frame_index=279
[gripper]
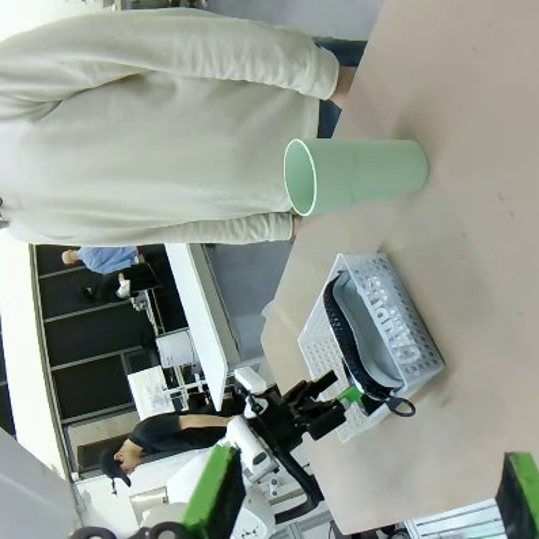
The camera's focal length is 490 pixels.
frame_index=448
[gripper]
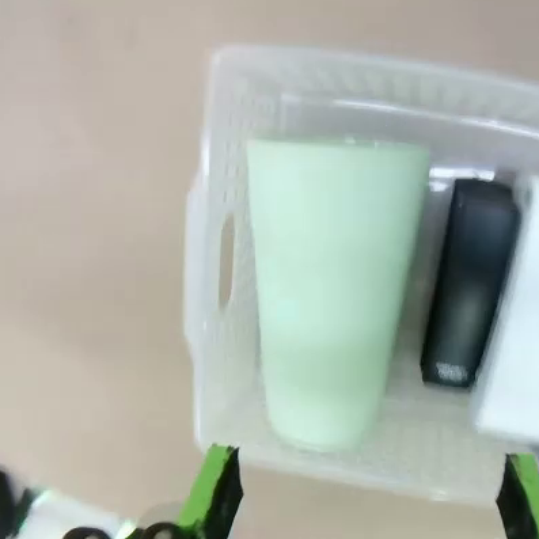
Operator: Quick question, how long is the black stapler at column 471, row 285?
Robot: about 0.108 meters
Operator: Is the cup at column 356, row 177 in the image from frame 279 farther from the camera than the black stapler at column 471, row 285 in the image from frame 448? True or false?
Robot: true
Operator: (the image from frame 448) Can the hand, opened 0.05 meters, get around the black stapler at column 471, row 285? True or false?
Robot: true
